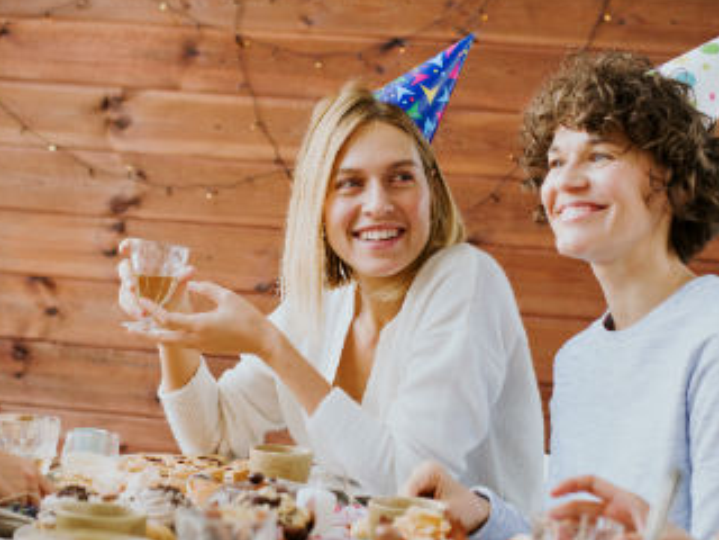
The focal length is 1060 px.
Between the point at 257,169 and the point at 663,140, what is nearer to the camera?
the point at 663,140

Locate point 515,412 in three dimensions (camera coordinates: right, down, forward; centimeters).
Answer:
(33, 31, 228)

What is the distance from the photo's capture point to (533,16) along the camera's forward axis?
3.53m

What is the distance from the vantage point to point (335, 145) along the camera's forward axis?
7.85 ft

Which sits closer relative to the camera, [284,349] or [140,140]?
[284,349]

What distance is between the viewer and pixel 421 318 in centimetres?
227

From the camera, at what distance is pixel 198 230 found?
11.7 ft

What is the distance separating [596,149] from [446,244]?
0.48 metres

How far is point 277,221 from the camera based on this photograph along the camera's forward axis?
3.57m

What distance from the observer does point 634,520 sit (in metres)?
1.26

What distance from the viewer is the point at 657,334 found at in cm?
197

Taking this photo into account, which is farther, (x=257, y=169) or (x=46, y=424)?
(x=257, y=169)

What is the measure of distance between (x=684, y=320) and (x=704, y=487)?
1.11ft

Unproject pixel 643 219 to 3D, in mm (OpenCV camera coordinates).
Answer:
(548, -96, 2095)

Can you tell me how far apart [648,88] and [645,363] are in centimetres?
55

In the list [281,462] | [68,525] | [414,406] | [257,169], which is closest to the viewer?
[68,525]

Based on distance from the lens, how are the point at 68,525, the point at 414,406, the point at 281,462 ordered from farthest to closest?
the point at 414,406
the point at 281,462
the point at 68,525

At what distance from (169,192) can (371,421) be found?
5.94 feet

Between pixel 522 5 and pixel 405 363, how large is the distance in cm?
171

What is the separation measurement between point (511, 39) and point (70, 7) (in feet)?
4.90

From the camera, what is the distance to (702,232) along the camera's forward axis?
7.25 feet

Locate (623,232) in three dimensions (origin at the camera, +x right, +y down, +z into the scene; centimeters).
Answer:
(50, -7, 207)

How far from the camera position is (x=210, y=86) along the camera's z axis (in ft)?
11.8
